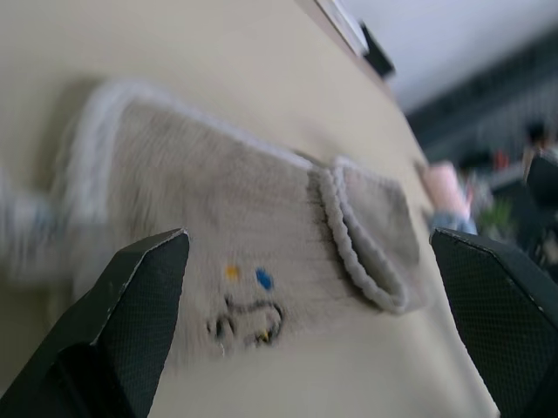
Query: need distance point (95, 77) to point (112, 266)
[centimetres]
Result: Approx. 9.5 cm.
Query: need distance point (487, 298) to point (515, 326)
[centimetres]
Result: Approx. 0.9 cm.
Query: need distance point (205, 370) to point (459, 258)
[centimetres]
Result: Approx. 8.5 cm.
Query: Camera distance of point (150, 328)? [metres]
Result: Approx. 0.073 m.
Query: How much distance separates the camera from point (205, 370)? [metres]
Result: Approx. 0.113 m.
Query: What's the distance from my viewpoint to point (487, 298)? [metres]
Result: Approx. 0.074 m.
